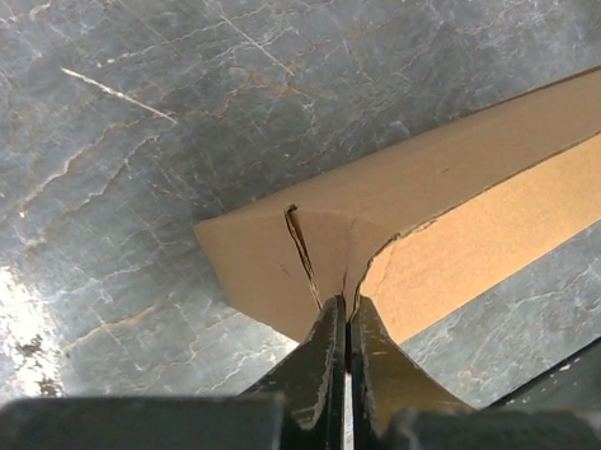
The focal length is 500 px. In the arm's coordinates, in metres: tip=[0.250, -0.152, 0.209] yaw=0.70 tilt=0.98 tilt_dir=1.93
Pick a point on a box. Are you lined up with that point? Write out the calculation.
Box: pixel (417, 205)
Going straight down, the gripper lands at: (300, 293)
Offset right in the picture: about 0.013 m
Offset up in the picture: about 0.028 m
Picture right, in the arm's axes = (cos(yaw), sin(yaw)) = (cos(0.70), sin(0.70)) = (0.765, 0.644)
Picture up, in the arm's axes = (-sin(yaw), cos(yaw)) = (-0.644, 0.765)
Move = offset right * picture right + offset up * picture up = 0.013 * (0.765, 0.644) + 0.028 * (-0.644, 0.765) = (-0.008, 0.030) m
New position = tip + move = (0.250, -0.152) + (-0.008, 0.030) = (0.242, -0.122) m
Distance to move = sqrt((-0.008)^2 + 0.030^2) = 0.031 m
Lined up (within 0.02 m)? 0.031 >= 0.02, so no
